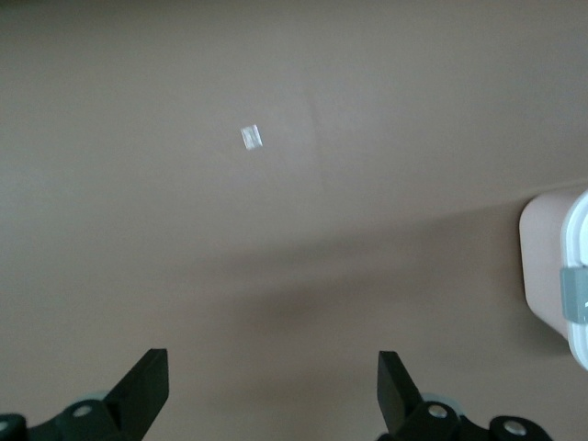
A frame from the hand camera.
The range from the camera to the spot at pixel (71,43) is 50.5 cm.
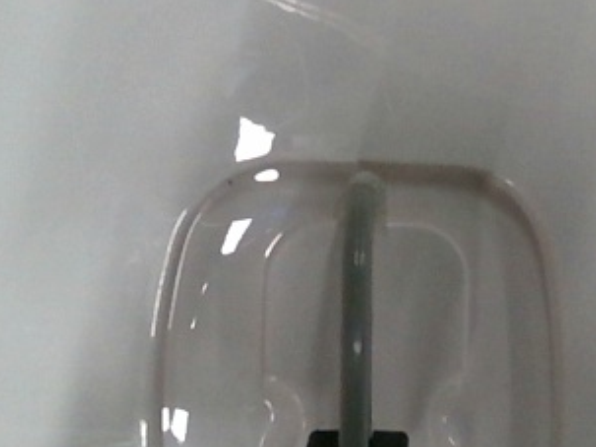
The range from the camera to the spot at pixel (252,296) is 19.6 cm.
